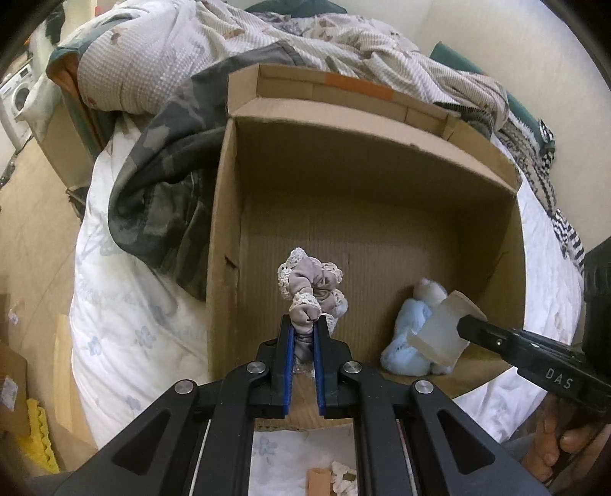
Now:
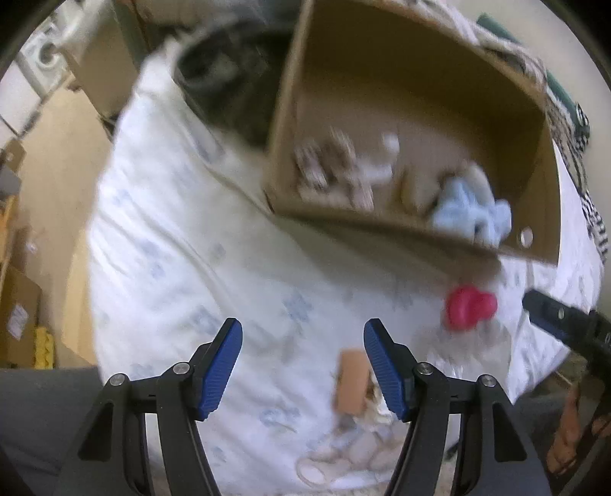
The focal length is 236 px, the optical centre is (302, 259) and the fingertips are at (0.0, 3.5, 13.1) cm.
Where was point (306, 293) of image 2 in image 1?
[269, 436]
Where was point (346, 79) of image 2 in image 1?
[291, 203]
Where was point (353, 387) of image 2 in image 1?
[319, 491]
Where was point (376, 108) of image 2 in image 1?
[325, 234]
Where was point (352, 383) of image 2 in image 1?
[318, 492]
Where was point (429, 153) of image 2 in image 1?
[385, 274]
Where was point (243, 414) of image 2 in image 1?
out of view
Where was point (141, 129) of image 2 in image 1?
[97, 266]
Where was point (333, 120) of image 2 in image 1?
[279, 263]
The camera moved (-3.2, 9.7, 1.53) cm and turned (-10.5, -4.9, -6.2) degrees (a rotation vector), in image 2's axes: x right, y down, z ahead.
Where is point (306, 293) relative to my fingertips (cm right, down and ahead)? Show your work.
Match in image 1: (269, 436)
Lens distortion: too large to triangulate
Estimated depth ≈ 17.9 cm
Right of the camera = (x - centre x) * depth / focal length = (306 - 302) * 17.9 / 236 = 0.3 cm
Down from the camera = (y - centre y) * depth / focal length = (293 - 259) * 17.9 / 236 = 2.6 cm
Offset = (right, down, depth) - fingertips = (0.3, 2.6, 17.9) - (0.0, 3.5, 13.1) = (0.3, -0.9, 4.8) cm
Between the fingers? no
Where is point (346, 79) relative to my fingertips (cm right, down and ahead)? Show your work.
Match in image 1: (291, 203)
Lens distortion: too large to triangulate
Estimated depth ≈ 19.5 cm
Right of the camera ≈ 4.6 cm
Down from the camera ≈ -19.2 cm
Offset = (right, down, depth) - fingertips = (4.6, -19.2, 19.5) - (0.0, 3.5, 13.1) = (4.6, -22.7, 6.4) cm
Between the fingers? no
